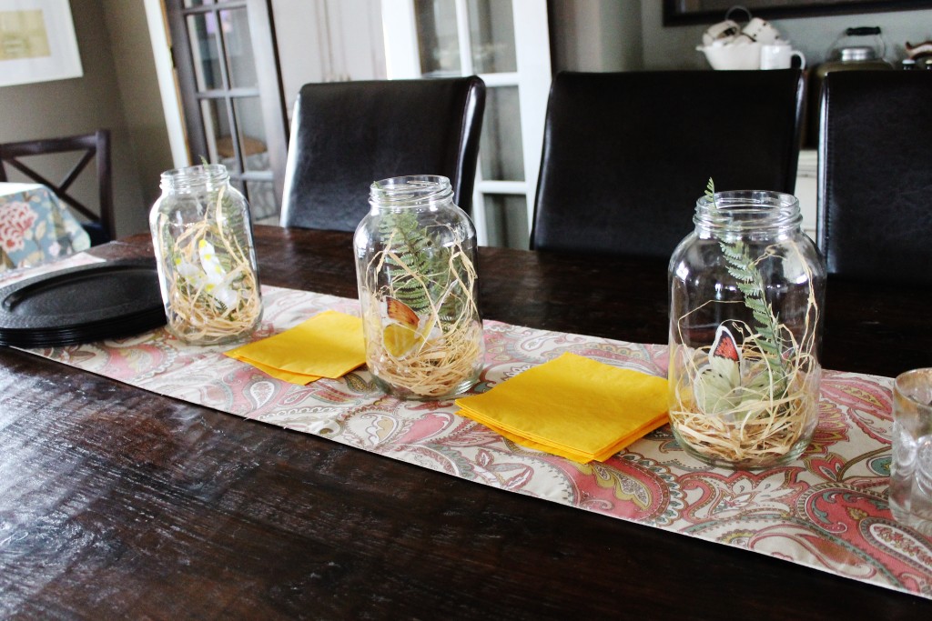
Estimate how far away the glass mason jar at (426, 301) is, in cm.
88.6
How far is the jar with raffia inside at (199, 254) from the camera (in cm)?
109.0
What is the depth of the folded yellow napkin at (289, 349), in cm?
104.9
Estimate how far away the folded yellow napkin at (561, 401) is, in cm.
82.9
